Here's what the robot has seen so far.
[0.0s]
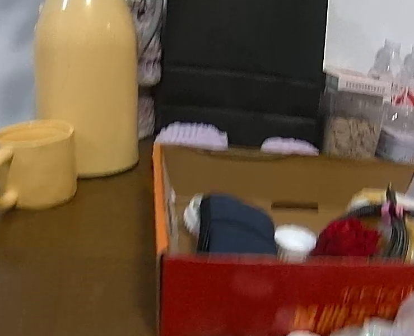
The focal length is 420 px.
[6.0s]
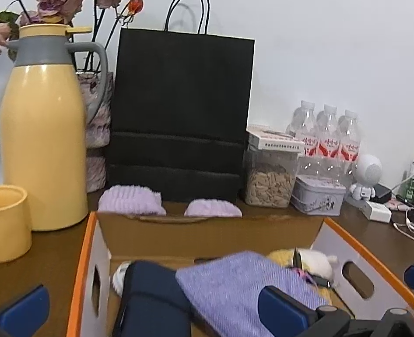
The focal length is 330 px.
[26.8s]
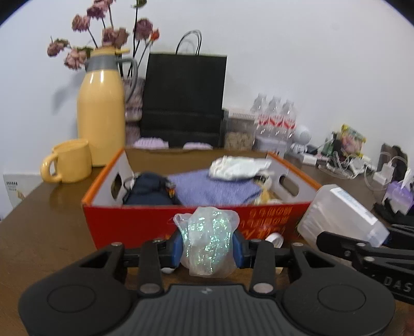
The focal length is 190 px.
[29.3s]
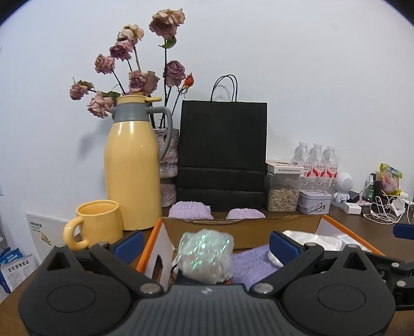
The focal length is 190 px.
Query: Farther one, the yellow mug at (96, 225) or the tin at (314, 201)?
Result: the tin
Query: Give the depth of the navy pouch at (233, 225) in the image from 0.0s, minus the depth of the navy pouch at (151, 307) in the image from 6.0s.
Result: 7.4 cm
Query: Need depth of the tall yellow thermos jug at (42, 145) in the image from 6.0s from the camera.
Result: 41.6 cm
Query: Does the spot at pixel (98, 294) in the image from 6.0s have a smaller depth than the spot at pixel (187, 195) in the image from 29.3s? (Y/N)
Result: Y
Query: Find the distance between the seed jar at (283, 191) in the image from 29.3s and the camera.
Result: 54.9 cm
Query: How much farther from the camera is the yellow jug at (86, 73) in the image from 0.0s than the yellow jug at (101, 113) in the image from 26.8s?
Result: 9.2 cm
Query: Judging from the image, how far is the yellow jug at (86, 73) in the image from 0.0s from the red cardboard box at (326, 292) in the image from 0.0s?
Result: 37.7 cm
